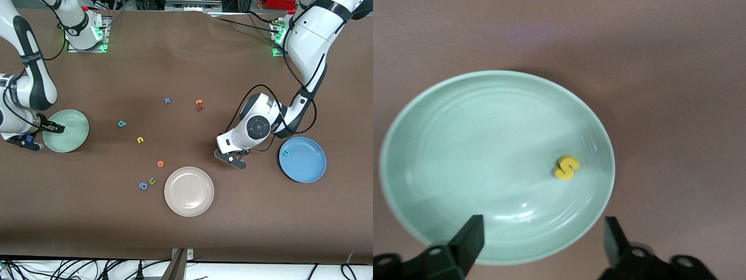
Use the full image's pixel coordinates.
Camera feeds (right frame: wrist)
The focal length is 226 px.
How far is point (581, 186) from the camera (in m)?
0.230
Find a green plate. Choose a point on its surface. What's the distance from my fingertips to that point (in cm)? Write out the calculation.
Where the fingertips would meet: pixel (545, 223), depth ≈ 16.4 cm
Green plate: pixel (443, 146), depth ≈ 19.9 cm
Forward = object depth − fingertip depth = 19.9 − 16.4 = 3.5 cm
Right of the fingertips ≈ -9.4 cm
Down from the fingertips ≈ -5.5 cm
Total distance = √(forward² + right² + down²) = √(3.5² + (-9.4)² + (-5.5)²) = 11.4 cm
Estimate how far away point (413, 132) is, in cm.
18.2
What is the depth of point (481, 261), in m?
0.230
